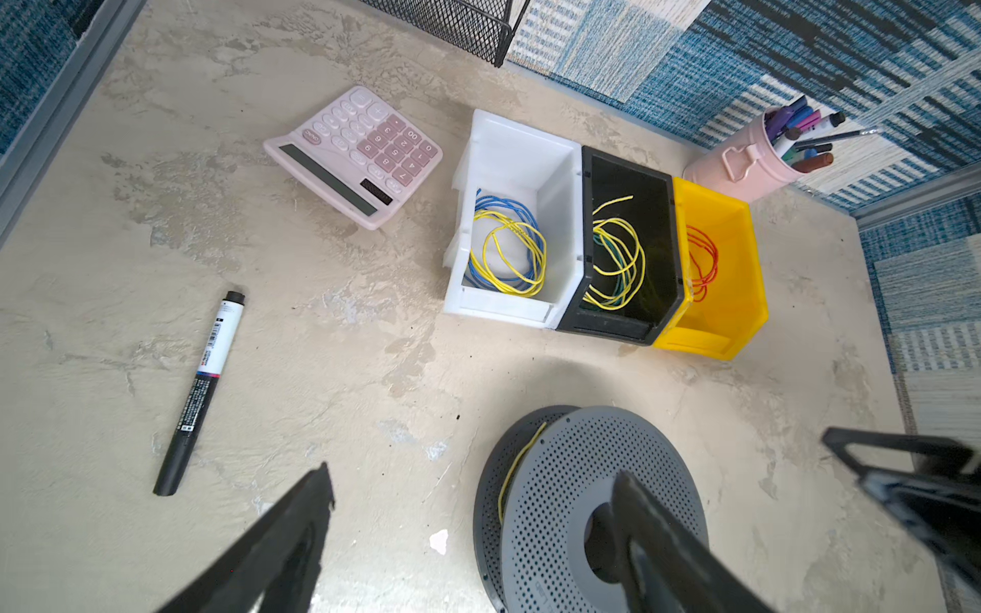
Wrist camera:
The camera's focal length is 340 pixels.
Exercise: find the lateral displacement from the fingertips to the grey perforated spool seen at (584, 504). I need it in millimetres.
right 95
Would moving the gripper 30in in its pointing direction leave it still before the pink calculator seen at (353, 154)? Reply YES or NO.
NO
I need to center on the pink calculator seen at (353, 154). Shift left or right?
left
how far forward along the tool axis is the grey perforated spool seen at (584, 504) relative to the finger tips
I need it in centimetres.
11.6
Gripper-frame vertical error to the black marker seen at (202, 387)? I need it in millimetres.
down 92
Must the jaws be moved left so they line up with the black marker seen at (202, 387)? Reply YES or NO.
YES
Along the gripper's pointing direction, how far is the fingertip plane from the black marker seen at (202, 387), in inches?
5.9
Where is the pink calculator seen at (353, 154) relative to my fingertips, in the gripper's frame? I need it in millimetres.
left 113, up 52, forward 307
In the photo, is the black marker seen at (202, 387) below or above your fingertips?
above
